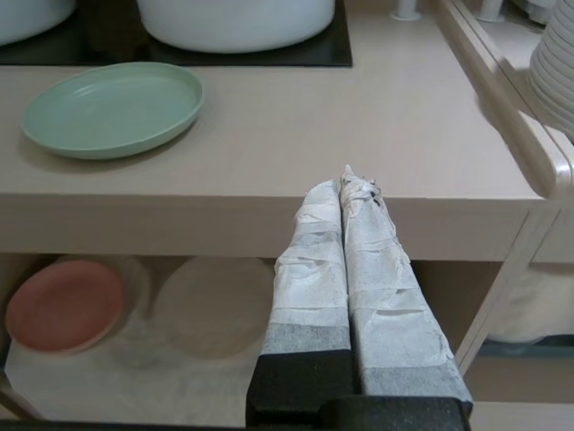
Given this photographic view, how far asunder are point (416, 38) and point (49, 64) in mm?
533

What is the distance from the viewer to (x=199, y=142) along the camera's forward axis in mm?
429

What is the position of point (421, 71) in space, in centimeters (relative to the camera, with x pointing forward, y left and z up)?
(53.8, -18.1, 19.3)

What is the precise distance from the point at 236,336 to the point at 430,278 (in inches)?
13.90

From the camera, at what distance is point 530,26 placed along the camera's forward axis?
65.6 centimetres

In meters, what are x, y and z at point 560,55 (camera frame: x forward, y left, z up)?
(0.395, -0.276, 0.161)

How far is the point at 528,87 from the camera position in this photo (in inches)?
17.99

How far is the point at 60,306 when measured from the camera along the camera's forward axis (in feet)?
2.583

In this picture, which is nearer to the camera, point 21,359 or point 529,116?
point 529,116

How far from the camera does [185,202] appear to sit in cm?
37.6

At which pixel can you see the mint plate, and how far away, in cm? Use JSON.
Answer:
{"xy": [113, 109], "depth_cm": 48.3}

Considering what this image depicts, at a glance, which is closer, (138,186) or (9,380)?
(138,186)

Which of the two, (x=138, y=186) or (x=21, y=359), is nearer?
(x=138, y=186)

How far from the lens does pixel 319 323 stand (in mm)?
81

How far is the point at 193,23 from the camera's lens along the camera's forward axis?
21.78 inches

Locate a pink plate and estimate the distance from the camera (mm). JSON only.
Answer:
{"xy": [63, 306], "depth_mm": 788}

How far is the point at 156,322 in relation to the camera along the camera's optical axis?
0.759m

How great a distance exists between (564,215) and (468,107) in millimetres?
163

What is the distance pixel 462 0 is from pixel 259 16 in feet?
1.321
